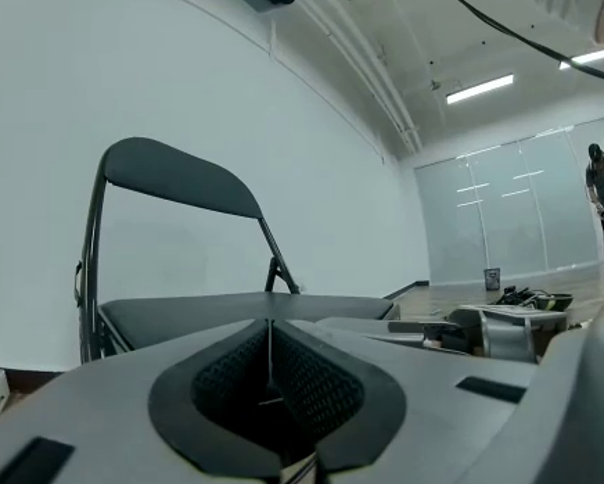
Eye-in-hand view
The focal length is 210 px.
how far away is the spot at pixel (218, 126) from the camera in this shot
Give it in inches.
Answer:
34.9
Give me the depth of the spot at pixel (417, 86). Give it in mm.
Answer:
2846
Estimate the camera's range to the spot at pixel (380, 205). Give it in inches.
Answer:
104.0
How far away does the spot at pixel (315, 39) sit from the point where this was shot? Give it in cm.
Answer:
204.0
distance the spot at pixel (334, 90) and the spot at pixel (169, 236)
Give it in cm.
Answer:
247.4
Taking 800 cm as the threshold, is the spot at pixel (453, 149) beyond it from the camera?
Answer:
No.
